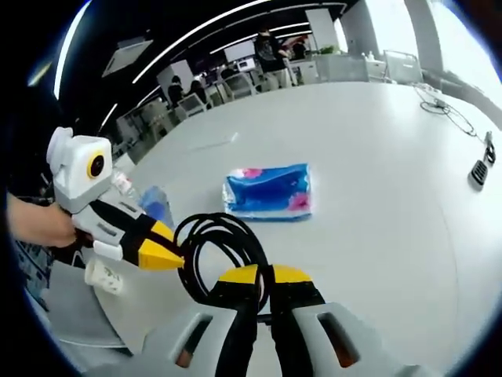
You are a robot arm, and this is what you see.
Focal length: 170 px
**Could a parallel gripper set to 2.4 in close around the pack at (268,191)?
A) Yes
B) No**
B

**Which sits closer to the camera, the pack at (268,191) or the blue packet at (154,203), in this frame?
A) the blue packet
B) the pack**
B

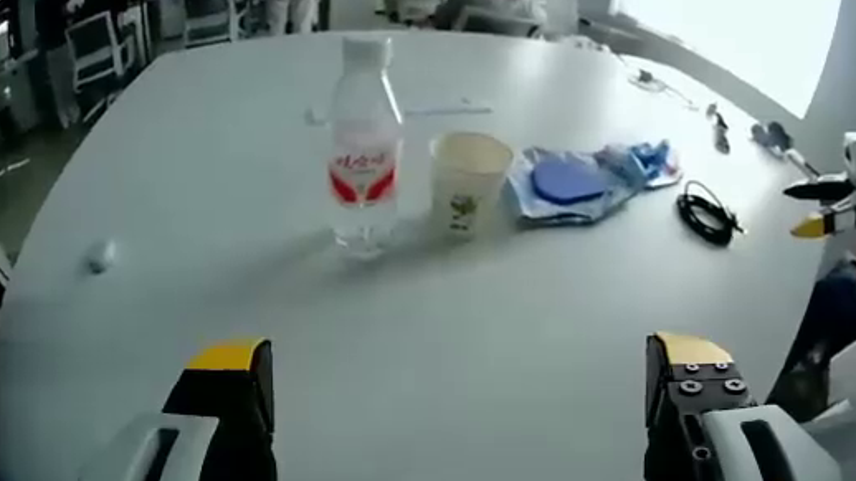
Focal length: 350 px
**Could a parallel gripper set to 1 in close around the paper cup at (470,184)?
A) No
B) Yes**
A

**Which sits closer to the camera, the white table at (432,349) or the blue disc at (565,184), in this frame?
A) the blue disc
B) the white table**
B

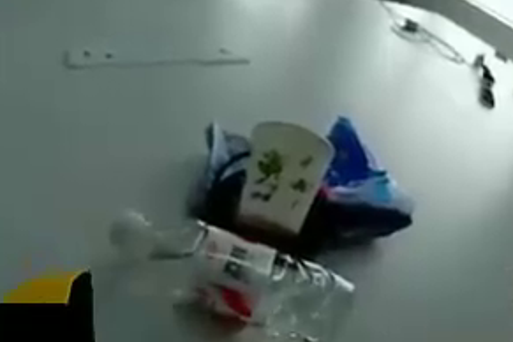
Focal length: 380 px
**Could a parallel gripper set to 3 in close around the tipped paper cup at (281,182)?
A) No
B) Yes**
B

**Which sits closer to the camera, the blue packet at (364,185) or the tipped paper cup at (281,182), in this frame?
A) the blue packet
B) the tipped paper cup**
B

